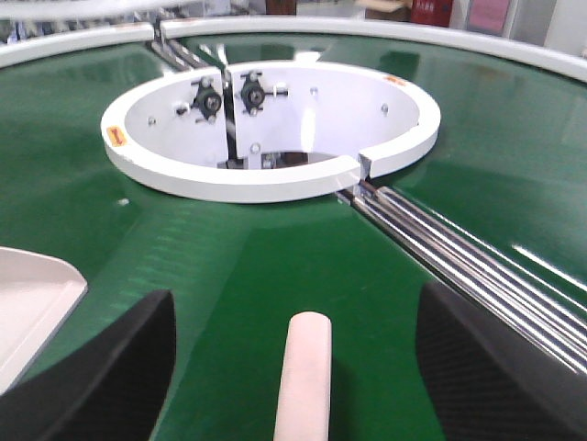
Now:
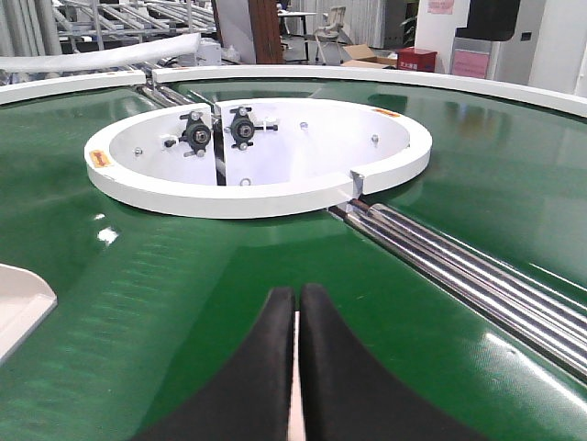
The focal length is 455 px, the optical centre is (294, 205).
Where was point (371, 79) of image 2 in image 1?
[384, 36]
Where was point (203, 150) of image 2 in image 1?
[214, 116]
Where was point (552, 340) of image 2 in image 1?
[535, 334]
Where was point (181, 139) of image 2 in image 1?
[192, 106]
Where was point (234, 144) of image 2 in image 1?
[244, 110]
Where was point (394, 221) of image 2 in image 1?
[399, 206]
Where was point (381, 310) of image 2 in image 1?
[381, 301]
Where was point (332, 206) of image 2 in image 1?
[340, 189]
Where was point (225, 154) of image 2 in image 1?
[235, 118]
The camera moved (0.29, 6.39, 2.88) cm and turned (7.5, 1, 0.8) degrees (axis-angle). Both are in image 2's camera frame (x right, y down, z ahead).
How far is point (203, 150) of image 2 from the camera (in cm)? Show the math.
Match in image 1: (214, 116)
Lens distortion: small
With the camera's turn undone = (214, 116) rotated by (-7.5, -1, -0.8) degrees = (206, 178)
Disparity in y = 178 - 150 = 28 px
Pixels from centre = 178 - 205 = -27 px
Depth = (focal length * move down - pixels from centre * move ahead) / disparity = (455 * 6.39 - (-27) * 2.88) / 28 = (2907.45 - (-77.76)) / 28 = 2985.21 / 28 = 106.6 cm
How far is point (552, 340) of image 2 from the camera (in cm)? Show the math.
Match in image 1: (535, 334)
Lens distortion: small
With the camera's turn undone = (535, 334) rotated by (-7.5, -1, -0.8) degrees = (538, 396)
Disparity in y = 396 - 340 = 56 px
Pixels from centre = 396 - 205 = 191 px
Depth = (focal length * move down - pixels from centre * move ahead) / disparity = (455 * 6.39 - 191 * 2.88) / 56 = (2907.45 - 550.08) / 56 = 2357.37 / 56 = 42.1 cm
